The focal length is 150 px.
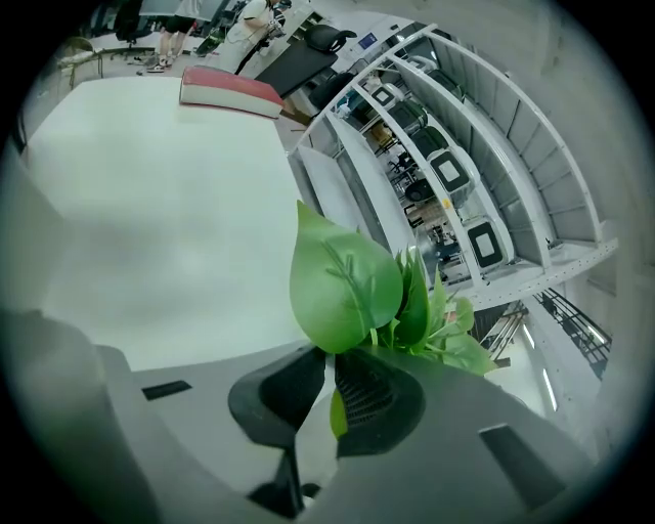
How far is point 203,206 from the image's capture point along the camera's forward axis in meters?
0.175

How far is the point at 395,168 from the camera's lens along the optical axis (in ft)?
12.956

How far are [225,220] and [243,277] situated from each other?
0.289 feet

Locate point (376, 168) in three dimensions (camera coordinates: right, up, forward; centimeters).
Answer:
(45.4, 93.2, 136.6)

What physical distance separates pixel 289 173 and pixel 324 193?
50.11 inches

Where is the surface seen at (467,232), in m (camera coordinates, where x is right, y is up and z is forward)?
(0.771, 0.164, 0.695)

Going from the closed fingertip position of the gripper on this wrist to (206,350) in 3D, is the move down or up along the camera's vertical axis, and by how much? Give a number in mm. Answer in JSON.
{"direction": "down", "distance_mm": 47}

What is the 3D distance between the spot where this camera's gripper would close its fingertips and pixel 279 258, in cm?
15.8

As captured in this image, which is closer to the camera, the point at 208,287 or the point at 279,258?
the point at 208,287

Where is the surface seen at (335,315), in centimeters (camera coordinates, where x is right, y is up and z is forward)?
(0.3, -3.2, 8.8)

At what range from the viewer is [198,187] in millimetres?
173

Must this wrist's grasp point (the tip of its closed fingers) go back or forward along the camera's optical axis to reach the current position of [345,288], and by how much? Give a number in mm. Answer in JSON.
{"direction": "back", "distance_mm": 19}

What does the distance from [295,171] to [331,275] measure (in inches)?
71.65

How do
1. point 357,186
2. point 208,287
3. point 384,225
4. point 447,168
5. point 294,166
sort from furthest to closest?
point 357,186
point 294,166
point 384,225
point 447,168
point 208,287

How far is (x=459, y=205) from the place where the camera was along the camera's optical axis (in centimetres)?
73.9

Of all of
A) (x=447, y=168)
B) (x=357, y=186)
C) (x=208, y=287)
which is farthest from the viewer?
(x=357, y=186)

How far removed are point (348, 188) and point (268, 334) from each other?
195.9cm

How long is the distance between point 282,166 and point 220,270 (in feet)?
0.861

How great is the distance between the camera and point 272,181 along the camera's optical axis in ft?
0.894

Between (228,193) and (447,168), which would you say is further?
(447,168)

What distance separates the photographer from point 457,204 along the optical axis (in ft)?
2.404

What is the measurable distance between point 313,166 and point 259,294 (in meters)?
1.718

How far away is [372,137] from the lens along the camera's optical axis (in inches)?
159.29

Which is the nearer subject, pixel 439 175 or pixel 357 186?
pixel 439 175

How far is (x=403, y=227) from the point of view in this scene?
128.0 cm

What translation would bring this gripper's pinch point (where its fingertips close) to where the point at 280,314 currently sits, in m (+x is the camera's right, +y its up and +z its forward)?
(-0.063, -0.022, 0.101)

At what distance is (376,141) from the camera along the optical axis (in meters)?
4.061
